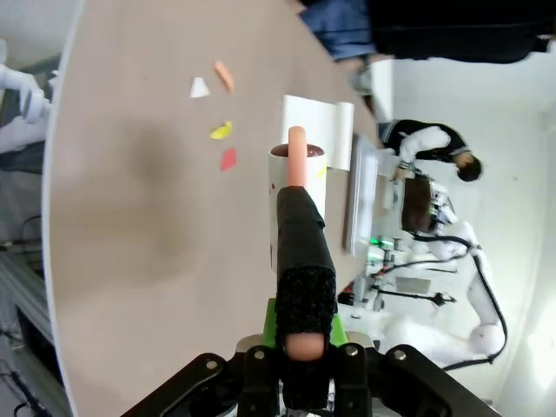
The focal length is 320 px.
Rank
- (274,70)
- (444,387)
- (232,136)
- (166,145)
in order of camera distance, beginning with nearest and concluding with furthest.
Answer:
(444,387)
(166,145)
(232,136)
(274,70)

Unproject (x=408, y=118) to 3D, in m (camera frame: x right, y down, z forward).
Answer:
(1.738, -1.255, 3.825)

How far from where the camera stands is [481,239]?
3388 mm

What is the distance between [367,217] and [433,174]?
3.124 m

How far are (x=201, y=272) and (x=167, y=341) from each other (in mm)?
84

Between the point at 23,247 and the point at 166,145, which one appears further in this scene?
the point at 23,247

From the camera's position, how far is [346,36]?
2.268 ft

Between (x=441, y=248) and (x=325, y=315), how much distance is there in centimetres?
111.2

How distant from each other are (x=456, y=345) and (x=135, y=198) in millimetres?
1121

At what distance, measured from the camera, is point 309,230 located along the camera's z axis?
129 millimetres

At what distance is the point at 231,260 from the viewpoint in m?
0.378

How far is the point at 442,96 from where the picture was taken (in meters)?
3.566

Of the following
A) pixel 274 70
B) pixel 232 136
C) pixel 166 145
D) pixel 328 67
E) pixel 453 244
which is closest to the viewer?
pixel 166 145

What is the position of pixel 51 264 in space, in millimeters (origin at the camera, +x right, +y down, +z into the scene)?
(-155, 35, 175)

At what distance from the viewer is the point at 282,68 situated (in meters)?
0.449

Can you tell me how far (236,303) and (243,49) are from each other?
323 mm

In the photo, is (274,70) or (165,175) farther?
(274,70)

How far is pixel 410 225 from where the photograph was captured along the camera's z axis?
905mm

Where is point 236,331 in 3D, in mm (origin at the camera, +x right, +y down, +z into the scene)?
(-56, 160, 403)

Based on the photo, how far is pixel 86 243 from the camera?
20.2 cm

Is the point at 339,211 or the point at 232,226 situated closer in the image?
the point at 232,226

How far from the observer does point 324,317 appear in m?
0.108

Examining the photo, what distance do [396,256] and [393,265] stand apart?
0.252 feet
